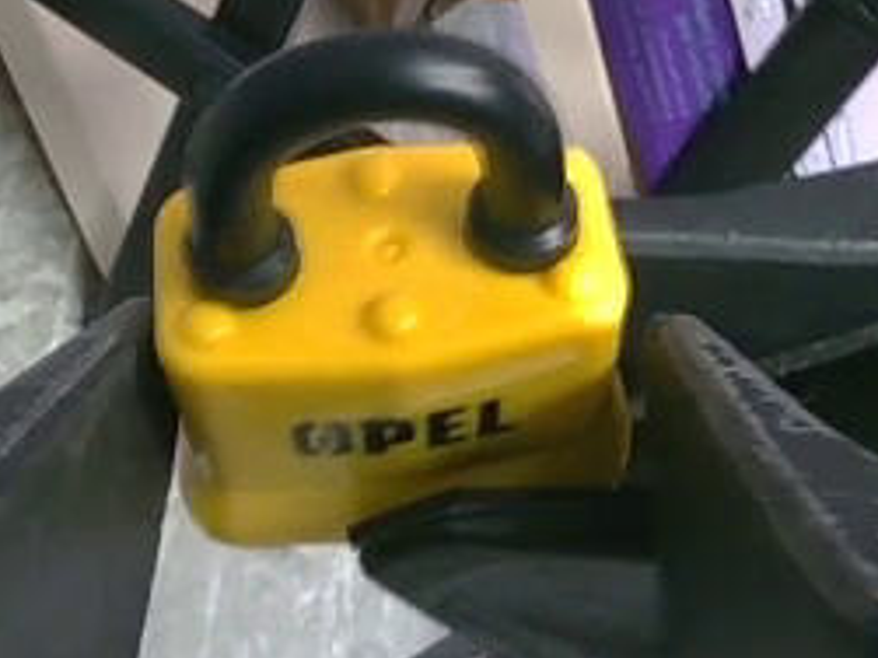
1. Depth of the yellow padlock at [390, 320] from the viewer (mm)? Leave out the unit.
124
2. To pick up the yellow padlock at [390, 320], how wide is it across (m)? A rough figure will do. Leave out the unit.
0.04
